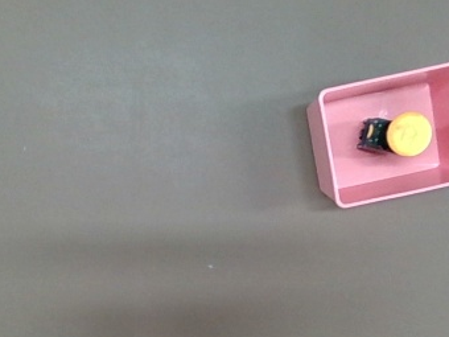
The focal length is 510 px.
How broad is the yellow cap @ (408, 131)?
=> 3.9 centimeters wide.
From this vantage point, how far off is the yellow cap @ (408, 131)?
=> Roughly 44.7 centimeters from the viewpoint.
